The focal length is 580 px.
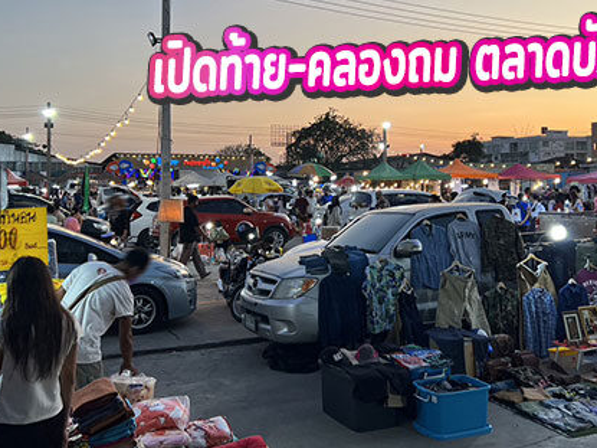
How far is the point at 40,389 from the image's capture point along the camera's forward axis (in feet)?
10.2

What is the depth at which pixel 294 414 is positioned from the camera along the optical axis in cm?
571

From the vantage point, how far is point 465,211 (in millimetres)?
7937

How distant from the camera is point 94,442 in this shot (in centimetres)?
375

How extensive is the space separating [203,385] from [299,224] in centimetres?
1521

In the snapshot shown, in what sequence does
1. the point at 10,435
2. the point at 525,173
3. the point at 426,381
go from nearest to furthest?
the point at 10,435 → the point at 426,381 → the point at 525,173

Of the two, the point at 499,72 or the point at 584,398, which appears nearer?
the point at 584,398

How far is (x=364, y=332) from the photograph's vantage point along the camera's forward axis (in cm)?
688

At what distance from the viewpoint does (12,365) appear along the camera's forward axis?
3.07 meters

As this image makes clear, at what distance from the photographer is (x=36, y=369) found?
3063 millimetres

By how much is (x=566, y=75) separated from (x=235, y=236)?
33.0 ft

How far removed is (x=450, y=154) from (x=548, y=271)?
71.4 metres

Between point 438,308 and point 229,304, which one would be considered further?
point 229,304

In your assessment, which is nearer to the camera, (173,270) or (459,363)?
(459,363)

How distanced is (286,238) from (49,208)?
26.2 ft

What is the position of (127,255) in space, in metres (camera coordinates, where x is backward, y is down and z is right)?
(-4.81, 0.26, -1.40)

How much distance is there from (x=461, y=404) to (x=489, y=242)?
318 cm

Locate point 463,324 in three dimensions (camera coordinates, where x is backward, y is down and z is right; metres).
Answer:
(-7.11, 1.23, 2.03)

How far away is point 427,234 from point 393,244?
52cm

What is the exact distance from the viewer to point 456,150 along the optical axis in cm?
7416

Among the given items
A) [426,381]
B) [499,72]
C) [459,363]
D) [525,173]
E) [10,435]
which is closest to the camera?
[10,435]

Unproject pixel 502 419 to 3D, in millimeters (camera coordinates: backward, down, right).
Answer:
(-5543, 1870, 1954)

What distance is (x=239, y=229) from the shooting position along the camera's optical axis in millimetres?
11191
